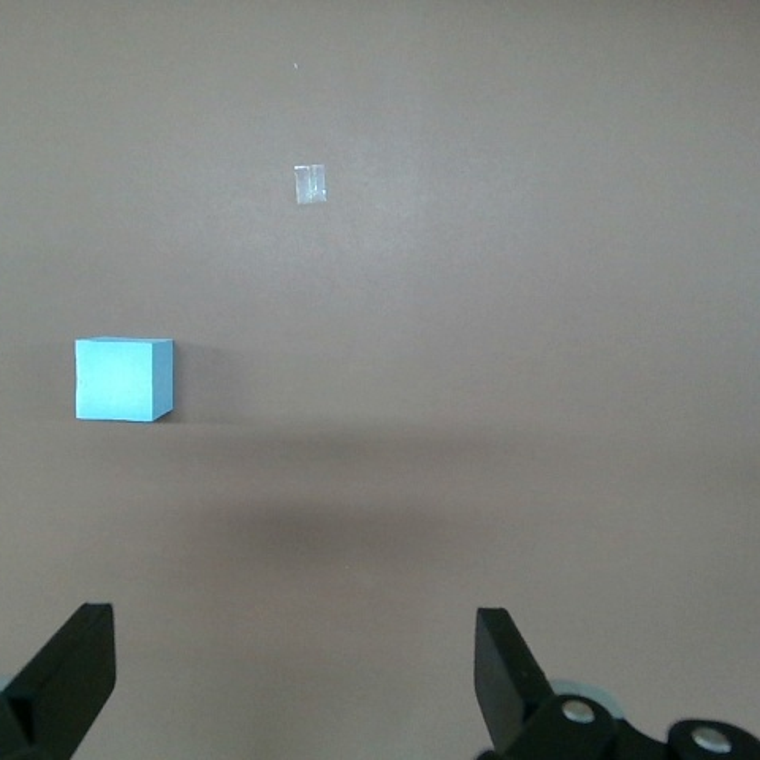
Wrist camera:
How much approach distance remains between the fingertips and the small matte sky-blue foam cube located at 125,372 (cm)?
That'd be 31.2 centimetres.
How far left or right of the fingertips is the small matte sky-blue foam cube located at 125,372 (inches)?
It's 6.0 inches left.
